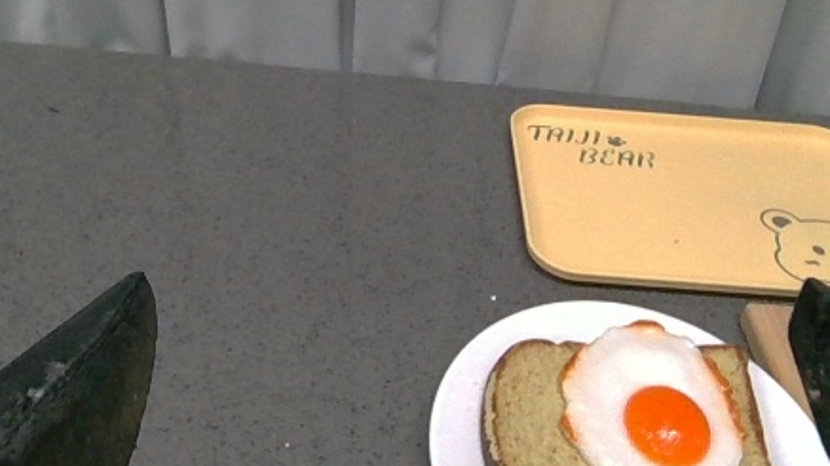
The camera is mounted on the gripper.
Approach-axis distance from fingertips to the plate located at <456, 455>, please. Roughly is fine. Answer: It's 17 centimeters.
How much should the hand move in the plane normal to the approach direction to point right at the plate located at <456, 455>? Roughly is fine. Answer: Shift 2 centimeters to the right and 24 centimeters down.
